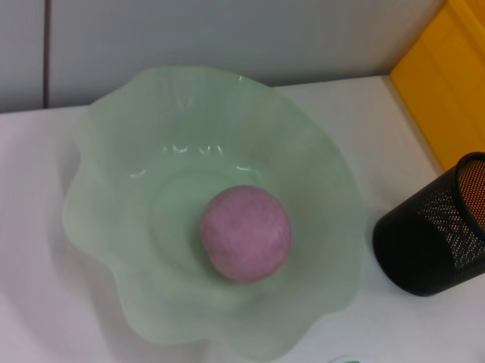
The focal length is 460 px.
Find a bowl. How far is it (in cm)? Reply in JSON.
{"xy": [184, 134], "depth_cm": 37.3}
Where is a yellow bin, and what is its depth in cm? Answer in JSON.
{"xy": [438, 79], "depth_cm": 46.7}
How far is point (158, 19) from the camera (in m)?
0.342
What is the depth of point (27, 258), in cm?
30.2
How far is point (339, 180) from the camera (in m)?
0.359
